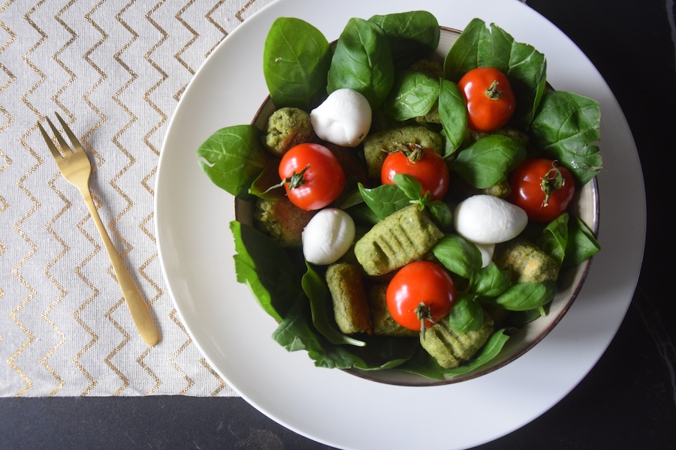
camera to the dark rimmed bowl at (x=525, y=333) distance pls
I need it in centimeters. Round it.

From the lens, the dark rimmed bowl at (x=525, y=333) is about 40 cm away.

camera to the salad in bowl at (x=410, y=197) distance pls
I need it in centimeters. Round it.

From the lens, the salad in bowl at (x=410, y=197) is about 39 cm away.

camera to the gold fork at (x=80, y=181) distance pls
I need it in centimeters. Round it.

From the lens, the gold fork at (x=80, y=181) is about 49 cm away.

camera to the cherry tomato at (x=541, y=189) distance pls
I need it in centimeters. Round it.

From the lens, the cherry tomato at (x=541, y=189) is about 40 cm away.

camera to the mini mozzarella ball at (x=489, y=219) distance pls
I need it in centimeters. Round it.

From the lens, the mini mozzarella ball at (x=489, y=219) is about 39 cm away.

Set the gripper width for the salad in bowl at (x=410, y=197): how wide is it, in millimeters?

The salad in bowl at (x=410, y=197) is approximately 196 mm in width.

